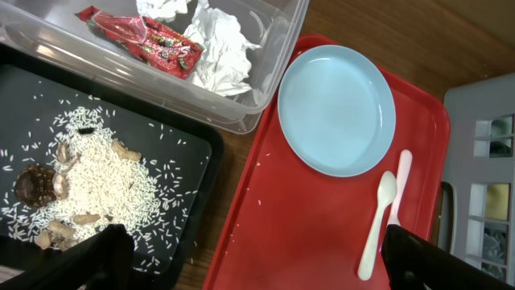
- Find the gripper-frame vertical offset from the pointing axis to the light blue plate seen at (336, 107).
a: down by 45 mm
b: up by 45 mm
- a
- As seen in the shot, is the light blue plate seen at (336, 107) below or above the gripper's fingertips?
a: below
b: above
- b
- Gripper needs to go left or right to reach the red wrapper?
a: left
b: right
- a
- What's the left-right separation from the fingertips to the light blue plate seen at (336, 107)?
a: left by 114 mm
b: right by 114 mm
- b
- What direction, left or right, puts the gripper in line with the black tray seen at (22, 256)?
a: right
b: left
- b
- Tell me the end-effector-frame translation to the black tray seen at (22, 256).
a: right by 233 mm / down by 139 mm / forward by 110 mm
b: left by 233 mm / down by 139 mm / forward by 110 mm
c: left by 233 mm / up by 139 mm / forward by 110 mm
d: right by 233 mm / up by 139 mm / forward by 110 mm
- b
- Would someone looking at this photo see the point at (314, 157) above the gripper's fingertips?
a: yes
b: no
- a
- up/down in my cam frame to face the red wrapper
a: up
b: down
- a
